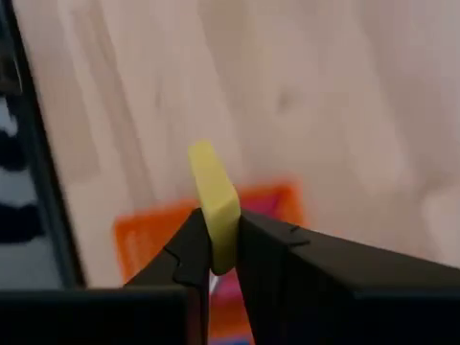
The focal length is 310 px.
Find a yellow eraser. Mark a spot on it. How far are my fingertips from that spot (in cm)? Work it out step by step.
Where the fingertips would meet: pixel (224, 224), depth: about 10.9 cm
Yellow eraser: pixel (219, 202), depth: about 9.3 cm
Forward = object depth - fingertip depth = 9.3 - 10.9 = -1.6 cm
Right of the fingertips: about -0.3 cm
Down from the fingertips: about -0.9 cm
Total distance = sqrt(forward^2 + right^2 + down^2) = sqrt((-1.6)^2 + (-0.3)^2 + (-0.9)^2) = 1.9 cm
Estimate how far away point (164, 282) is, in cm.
5.9
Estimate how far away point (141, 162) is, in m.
0.31
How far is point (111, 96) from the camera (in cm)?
31.8
